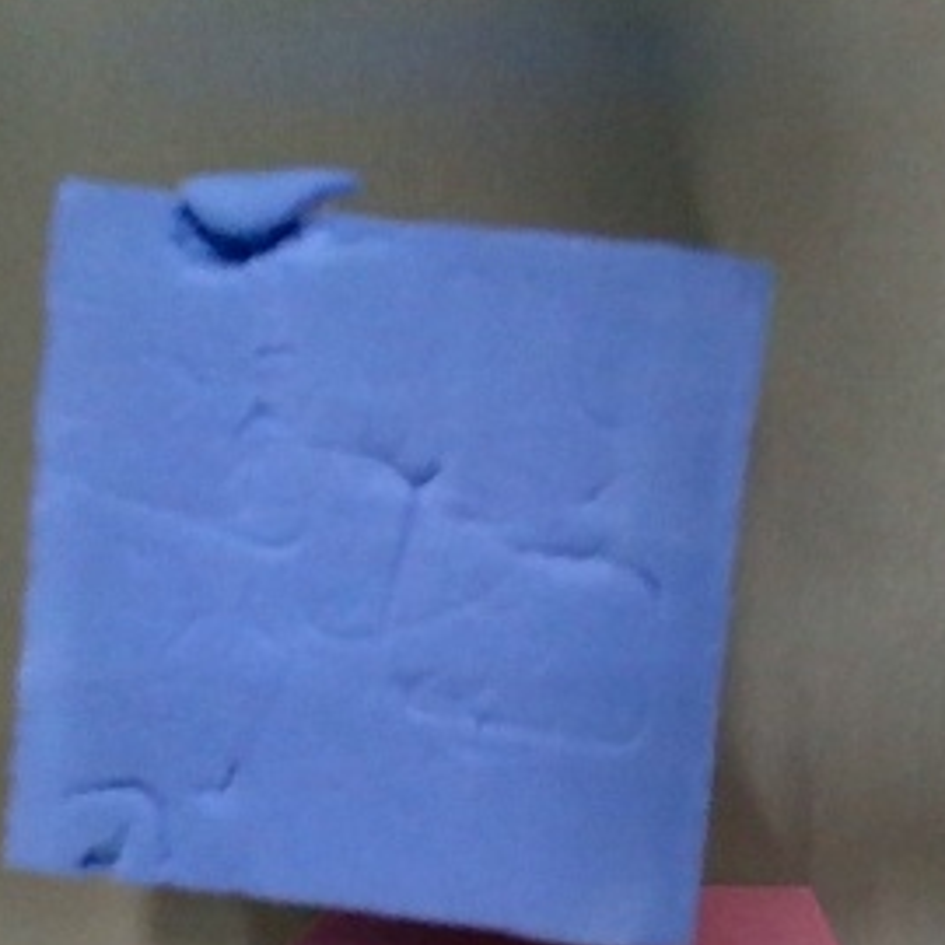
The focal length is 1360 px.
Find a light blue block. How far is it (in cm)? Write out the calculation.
Position in the image: (386, 491)
Endpoints: (33, 510), (728, 593)
Size in pixels = sqrt((728 - 33)^2 + (593 - 510)^2) = 700 px
True size ≈ 6.0 cm
Depth = focal length * true size / size in pixels = 1360 * 6.0 / 700 = 11.7 cm
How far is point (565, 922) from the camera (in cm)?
11.4
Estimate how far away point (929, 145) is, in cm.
16.3
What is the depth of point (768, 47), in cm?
16.4
